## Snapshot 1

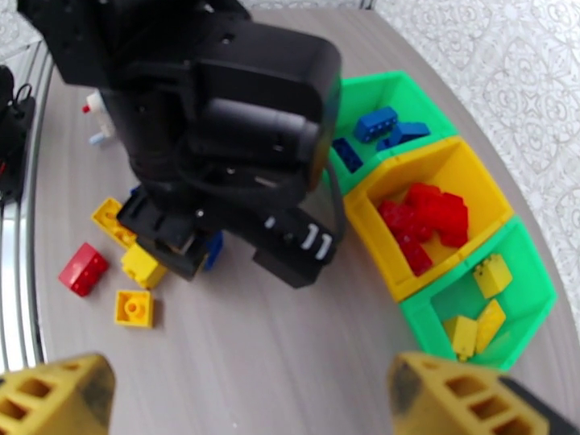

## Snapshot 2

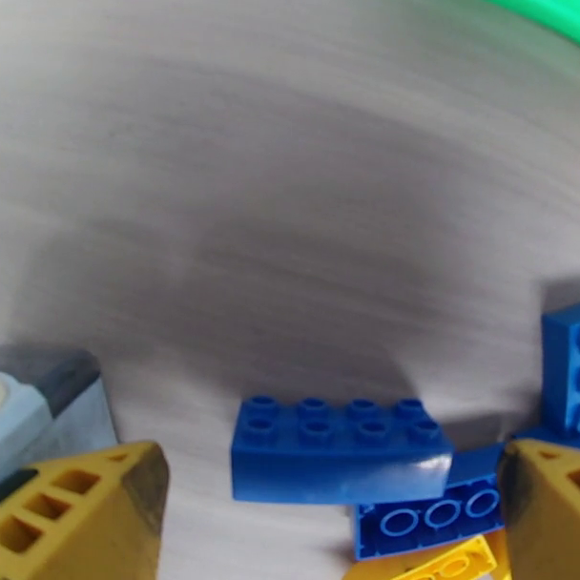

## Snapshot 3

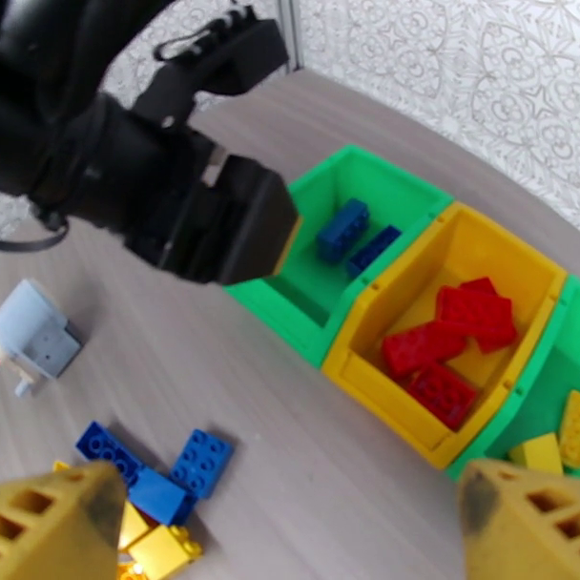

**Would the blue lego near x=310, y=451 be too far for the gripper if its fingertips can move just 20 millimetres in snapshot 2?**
No

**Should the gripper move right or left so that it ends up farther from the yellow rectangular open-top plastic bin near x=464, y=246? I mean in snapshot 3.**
left

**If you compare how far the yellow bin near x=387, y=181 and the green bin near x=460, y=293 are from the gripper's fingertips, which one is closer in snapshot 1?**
yellow bin

